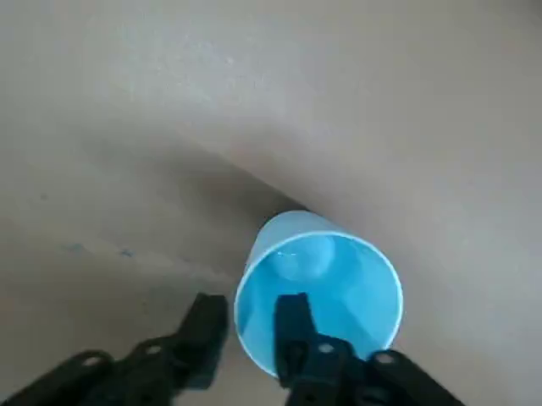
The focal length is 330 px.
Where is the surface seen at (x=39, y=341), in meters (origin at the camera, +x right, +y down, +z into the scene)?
(-0.163, 0.094, 0.226)

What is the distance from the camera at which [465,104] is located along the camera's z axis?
214mm

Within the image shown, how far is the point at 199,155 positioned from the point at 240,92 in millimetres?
47

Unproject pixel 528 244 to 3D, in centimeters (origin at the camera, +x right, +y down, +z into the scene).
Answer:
(18.8, 2.8, 24.0)

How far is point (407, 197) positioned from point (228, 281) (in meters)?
0.137

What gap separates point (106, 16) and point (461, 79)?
221 millimetres

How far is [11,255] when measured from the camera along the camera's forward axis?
21.2 cm

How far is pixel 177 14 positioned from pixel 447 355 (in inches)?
12.13

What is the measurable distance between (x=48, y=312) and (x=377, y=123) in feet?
0.839

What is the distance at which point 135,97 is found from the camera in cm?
19.8

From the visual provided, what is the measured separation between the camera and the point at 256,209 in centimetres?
21.9

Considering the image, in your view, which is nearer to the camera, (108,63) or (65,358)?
(108,63)

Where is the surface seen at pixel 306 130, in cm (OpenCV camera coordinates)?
(2.1, -4.9, 21.0)

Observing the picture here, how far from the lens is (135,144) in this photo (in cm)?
20.4

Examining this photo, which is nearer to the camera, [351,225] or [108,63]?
[108,63]

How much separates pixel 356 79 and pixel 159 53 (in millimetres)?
122

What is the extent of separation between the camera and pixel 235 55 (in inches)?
7.77

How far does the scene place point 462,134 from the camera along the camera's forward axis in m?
0.219

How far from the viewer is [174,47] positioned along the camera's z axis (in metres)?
0.194

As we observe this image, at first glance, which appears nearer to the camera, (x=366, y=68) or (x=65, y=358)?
(x=366, y=68)

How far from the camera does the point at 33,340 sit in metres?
0.226
